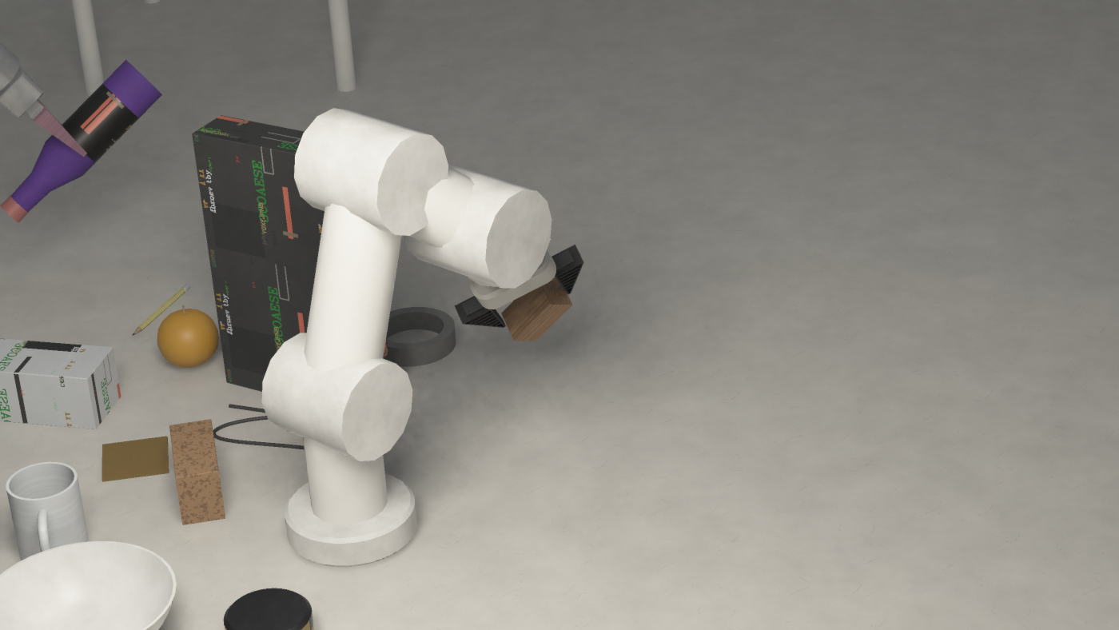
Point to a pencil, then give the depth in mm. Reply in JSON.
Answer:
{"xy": [162, 308], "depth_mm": 2831}

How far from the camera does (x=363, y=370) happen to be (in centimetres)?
225.5

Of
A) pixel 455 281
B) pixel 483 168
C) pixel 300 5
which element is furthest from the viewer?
pixel 300 5

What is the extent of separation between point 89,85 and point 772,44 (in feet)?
3.370

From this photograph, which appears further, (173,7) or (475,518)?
(173,7)

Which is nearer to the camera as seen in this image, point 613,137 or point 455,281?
point 455,281

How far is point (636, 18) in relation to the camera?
3607 mm

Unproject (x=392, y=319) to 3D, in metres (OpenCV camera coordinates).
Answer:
(-0.199, 0.005, 2.747)

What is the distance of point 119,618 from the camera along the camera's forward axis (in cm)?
227.0

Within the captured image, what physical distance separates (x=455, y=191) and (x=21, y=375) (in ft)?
2.038

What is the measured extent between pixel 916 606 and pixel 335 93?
1.490m

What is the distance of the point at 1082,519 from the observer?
7.691 feet

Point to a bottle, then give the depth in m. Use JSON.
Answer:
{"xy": [89, 133], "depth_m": 2.753}

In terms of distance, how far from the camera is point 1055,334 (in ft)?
8.779

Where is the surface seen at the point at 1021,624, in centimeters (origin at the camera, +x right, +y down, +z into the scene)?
(44.0, 29.5, 219.5)

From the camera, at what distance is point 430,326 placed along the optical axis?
9.043 ft

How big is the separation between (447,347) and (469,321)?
22.5 centimetres

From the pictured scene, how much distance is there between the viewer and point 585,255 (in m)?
2.911

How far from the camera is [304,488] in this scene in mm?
2403
